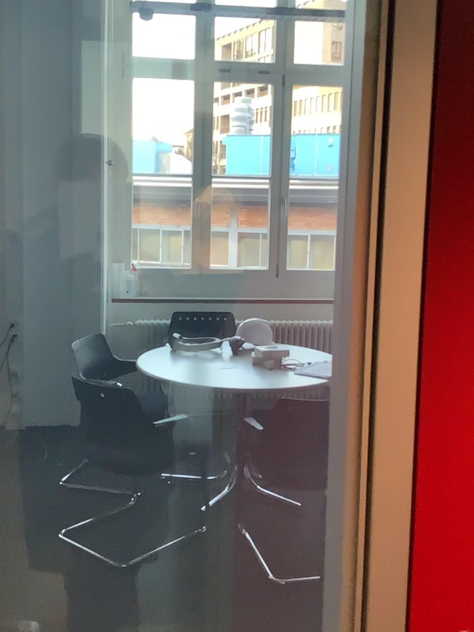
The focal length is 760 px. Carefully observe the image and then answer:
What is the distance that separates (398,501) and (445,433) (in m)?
0.10

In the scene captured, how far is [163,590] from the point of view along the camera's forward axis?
3.25m

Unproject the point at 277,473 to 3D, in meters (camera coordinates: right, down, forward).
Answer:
(0.19, 0.73, 3.59)

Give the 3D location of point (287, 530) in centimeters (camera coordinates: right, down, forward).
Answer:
(25, 104, 376)

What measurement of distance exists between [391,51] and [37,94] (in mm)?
1631

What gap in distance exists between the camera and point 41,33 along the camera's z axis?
2220 mm

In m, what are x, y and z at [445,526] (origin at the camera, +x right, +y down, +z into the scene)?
(0.25, 0.26, 0.95)

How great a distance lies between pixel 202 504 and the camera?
4.07 m

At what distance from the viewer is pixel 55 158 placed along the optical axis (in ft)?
7.33

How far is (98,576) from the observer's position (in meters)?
3.34

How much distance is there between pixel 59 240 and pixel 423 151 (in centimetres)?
113

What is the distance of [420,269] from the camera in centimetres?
89

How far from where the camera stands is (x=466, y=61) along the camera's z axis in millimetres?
858

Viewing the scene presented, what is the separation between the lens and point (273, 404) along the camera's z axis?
3271 mm

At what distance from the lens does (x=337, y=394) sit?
36.6 inches
